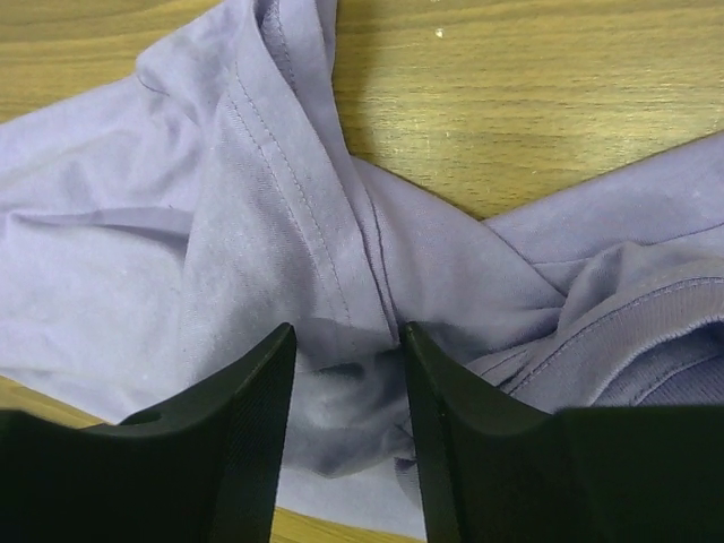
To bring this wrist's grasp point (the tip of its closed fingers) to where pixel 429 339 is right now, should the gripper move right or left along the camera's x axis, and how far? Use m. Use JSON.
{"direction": "right", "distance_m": 0.024}

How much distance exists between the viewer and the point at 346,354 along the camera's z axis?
15.2 cm

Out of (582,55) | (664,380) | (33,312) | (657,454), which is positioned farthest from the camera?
(33,312)

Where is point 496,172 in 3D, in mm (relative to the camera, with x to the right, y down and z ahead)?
(46, -35, 155)

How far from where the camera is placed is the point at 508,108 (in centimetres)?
14.9

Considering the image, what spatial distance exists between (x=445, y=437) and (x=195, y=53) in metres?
0.169

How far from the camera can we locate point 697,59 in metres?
0.130

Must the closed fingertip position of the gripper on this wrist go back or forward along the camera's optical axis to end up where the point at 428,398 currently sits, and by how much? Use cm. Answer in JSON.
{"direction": "back", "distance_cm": 5.6}

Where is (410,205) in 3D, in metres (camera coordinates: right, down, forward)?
(0.016, -0.024, 0.155)

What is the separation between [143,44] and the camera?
193 mm

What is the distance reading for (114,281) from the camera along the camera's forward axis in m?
0.189

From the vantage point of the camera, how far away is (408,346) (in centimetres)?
12.8

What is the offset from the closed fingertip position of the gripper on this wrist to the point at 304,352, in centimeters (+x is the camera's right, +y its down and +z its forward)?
(-1.5, 0.8, 0.6)

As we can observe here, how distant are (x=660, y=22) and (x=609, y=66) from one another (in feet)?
0.055

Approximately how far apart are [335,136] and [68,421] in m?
0.241

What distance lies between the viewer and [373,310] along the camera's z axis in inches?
5.81

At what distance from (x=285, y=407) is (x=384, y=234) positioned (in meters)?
0.064

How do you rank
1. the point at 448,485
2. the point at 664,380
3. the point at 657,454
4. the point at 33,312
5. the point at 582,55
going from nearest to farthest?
the point at 657,454 → the point at 448,485 → the point at 664,380 → the point at 582,55 → the point at 33,312

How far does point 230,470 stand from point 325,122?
0.117 meters

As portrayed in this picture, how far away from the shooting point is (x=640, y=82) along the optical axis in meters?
0.135

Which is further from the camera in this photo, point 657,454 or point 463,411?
point 463,411

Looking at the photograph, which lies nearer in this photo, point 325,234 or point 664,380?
point 664,380

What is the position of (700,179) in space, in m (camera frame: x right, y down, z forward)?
(0.101, -0.028, 0.132)

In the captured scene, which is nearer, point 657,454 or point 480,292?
point 657,454

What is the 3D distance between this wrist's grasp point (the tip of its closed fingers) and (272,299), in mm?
28

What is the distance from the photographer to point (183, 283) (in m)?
0.155

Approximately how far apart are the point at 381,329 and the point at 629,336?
0.072 m
